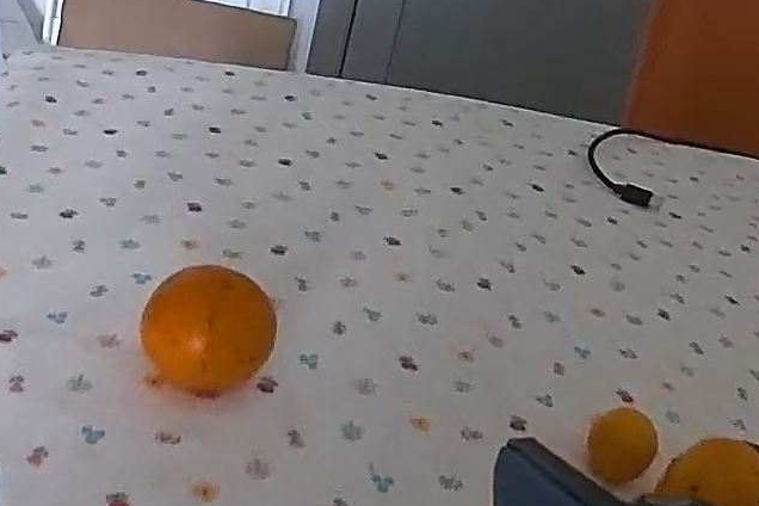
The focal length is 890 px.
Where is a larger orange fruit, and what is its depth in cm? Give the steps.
Position in the image: (209, 328)
Opposite edges: (154, 364), (262, 292)
Apparent size = √((262 − 154)² + (364 − 292)²) = 130 px
True size ≈ 4.1 cm
Depth = focal length × true size ÷ apparent size = 890 × 4.1 ÷ 130 = 28.1 cm
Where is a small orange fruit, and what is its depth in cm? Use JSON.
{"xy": [726, 474], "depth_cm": 23.8}
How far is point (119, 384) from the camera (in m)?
0.283
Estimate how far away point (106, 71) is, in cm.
51.2
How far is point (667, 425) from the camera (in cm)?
30.9
